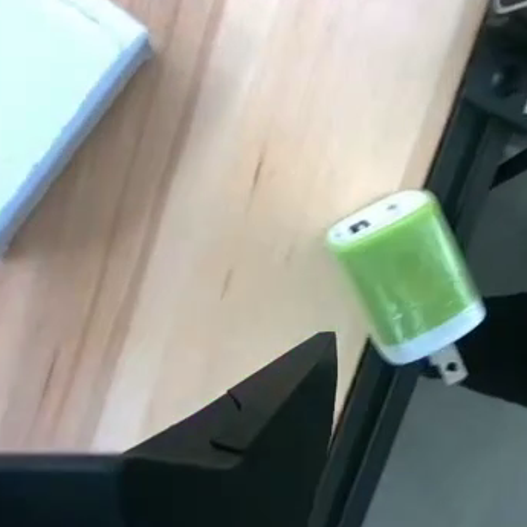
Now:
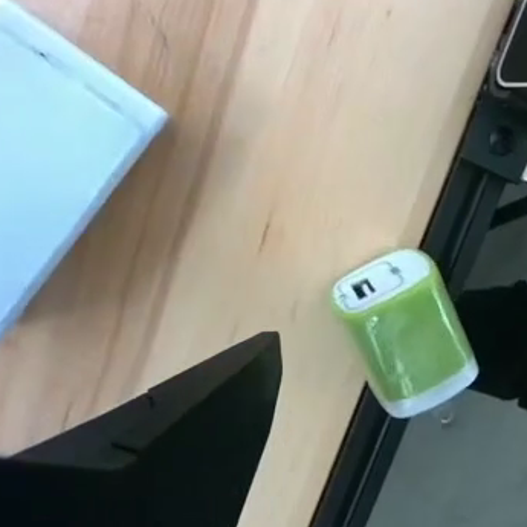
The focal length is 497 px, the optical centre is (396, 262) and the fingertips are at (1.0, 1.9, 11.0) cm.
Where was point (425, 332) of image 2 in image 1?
[424, 265]
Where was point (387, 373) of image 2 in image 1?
[384, 312]
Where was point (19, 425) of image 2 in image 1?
[4, 373]
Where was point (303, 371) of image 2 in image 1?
[299, 318]
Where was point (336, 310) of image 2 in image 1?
[331, 248]
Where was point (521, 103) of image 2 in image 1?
[522, 30]
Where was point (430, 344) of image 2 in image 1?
[430, 280]
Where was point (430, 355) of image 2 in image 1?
[430, 293]
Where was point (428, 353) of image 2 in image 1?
[428, 291]
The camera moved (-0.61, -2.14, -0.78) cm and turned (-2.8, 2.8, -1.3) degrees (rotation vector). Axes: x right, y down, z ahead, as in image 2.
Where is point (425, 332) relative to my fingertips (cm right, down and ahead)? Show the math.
In image 1: (424, 265)
Lens distortion: small
Without the rotation = (424, 265) rotated by (2.8, -2.8, 1.3) degrees = (400, 241)
Disparity in y = 241 - 332 = -91 px
Pixels from centre = 241 - 262 = -21 px
Depth = (focal length × move down - pixels from centre × move ahead) / disparity = (497 × (-2.14) - (-21) × (-0.78)) / (-91) = (-1063.58 - 16.38) / (-91) = -1079.96 / (-91) = 11.9 cm
Right of the camera = (x - centre x) × depth / focal length = (425 - 396) × 11.9 / 497 = 0.7 cm
Down from the camera = (y - centre y) × depth / focal length = (332 - 262) × 11.9 / 497 = 1.7 cm
Offset = (right, down, depth) - fingertips = (0.7, 1.7, 11.9) - (1.0, 1.9, 11.0) = (-0.3, -0.2, 0.9) cm
Between the fingers? maybe
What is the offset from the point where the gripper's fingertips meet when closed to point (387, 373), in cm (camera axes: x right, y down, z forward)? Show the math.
In image 1: (384, 312)
Lens distortion: small
Without the rotation = (384, 312) rotated by (2.8, -2.8, 1.3) degrees = (359, 287)
Disparity in y = 287 - 373 = -86 px
Pixels from centre = 287 - 262 = 25 px
Depth = (focal length × move down - pixels from centre × move ahead) / disparity = (497 × (-2.14) - 25 × (-0.78)) / (-86) = (-1063.58 - (-19.5)) / (-86) = -1044.08 / (-86) = 12.1 cm
Right of the camera = (x - centre x) × depth / focal length = (387 - 396) × 12.1 / 497 = -0.2 cm
Down from the camera = (y - centre y) × depth / focal length = (373 - 262) × 12.1 / 497 = 2.7 cm
Offset = (right, down, depth) - fingertips = (-0.2, 2.7, 12.1) - (1.0, 1.9, 11.0) = (-1.2, 0.8, 1.1) cm
Between the fingers? maybe
